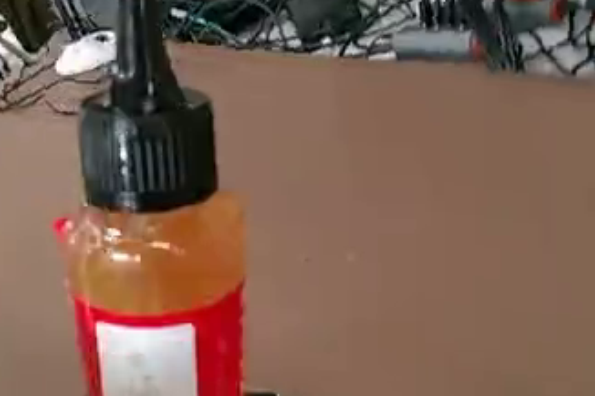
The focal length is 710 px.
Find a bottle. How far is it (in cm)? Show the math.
Pixel: (154, 249)
Edges: (66, 267), (243, 265)
Span in the image = √((243 - 66)² + (267 - 265)²) = 177 px
Physical span ≈ 2.8 cm
Depth = focal length · physical span / span in the image = 710 · 2.8 / 177 = 11.2 cm
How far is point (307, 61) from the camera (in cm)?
82.0
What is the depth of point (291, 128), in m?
0.662
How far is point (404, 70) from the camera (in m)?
0.700
